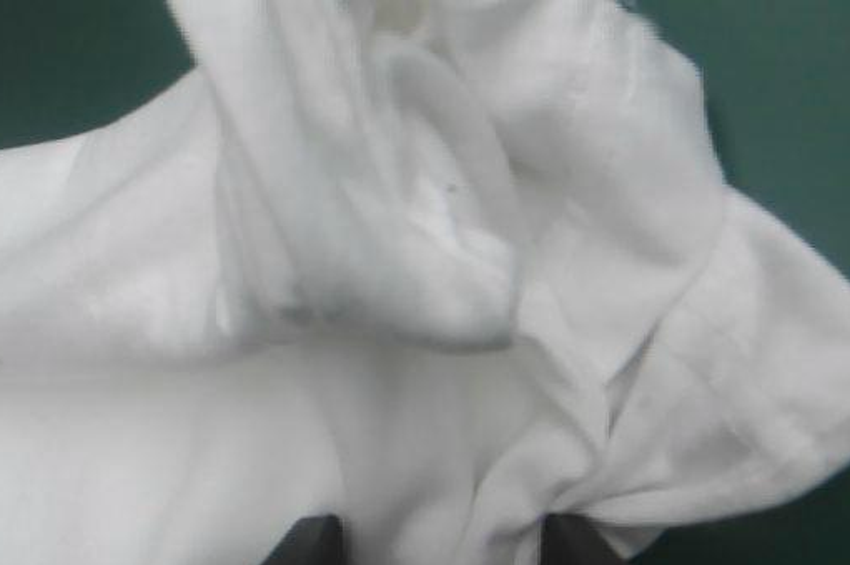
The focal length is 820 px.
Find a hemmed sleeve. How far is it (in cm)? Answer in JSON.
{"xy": [770, 374], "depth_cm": 10.4}
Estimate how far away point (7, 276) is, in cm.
13.2
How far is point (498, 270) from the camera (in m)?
0.114
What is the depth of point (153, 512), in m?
0.134
